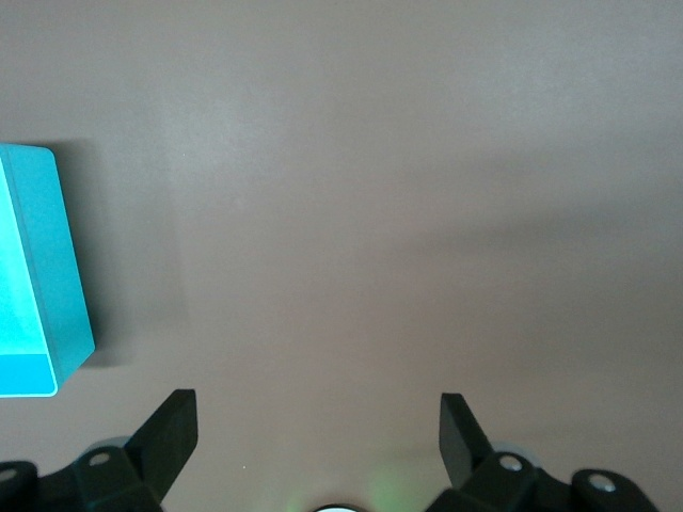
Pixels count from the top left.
How far away from the viewer does the spot at column 323, row 256 sit? Give it in centimetres.
58.0 centimeters
Need depth of the spot at column 561, row 389 from the camera. Give it in centimetres.
63.3 centimeters
Which one is more in the foreground, the spot at column 139, row 61 or the spot at column 610, row 458?
the spot at column 139, row 61
Which of the spot at column 109, row 225 or the spot at column 226, row 464 is the shorter distance from the camera?
the spot at column 109, row 225
How far is the spot at column 589, row 181 from me, looking through this camera? Give it in centimetres.
54.8 centimeters
how far the spot at column 561, row 389 from the spot at column 589, row 181
Give it in centimetres.
31.6 centimeters
